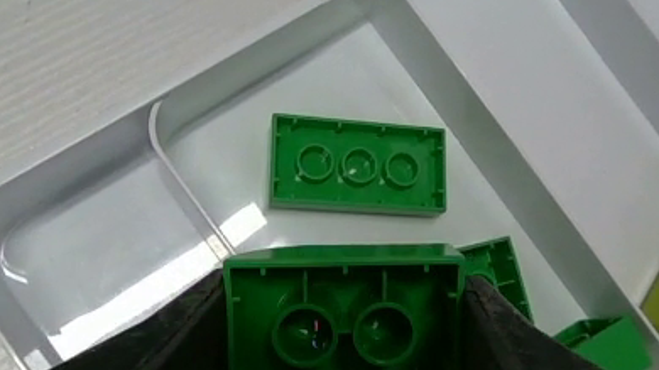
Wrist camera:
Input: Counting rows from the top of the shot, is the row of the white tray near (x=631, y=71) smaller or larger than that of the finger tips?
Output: The row number is smaller for the white tray near (x=631, y=71).
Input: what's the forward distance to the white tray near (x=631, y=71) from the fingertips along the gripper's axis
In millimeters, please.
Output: Around 143 millimeters to go.
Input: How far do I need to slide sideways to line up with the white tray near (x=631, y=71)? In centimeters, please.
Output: My estimate is 11.4 centimeters to the right.
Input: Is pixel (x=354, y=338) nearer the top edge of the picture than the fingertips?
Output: No.
